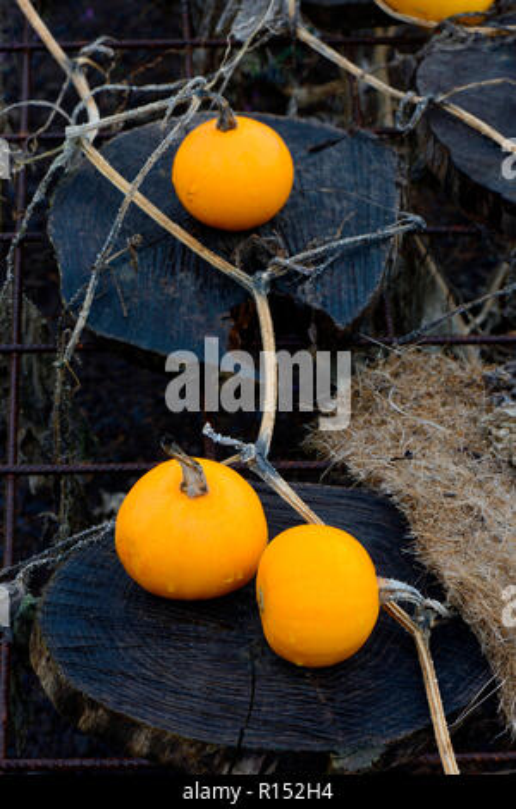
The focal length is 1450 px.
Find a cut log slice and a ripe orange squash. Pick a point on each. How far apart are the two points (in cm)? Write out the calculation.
Cut log slice: pixel (231, 663), depth: about 83.4 cm
Ripe orange squash: pixel (191, 532), depth: about 83.1 cm
Difference in the image plane: about 7.9 cm
Depth difference = 83.4 - 83.1 = 0.3 cm
Straight-line distance = sqrt(difference in the image plane^2 + depth difference^2) = sqrt(7.9^2 + 0.3^2) = 7.9 cm
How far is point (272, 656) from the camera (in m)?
0.84
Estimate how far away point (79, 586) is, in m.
0.88
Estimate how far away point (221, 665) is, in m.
0.83
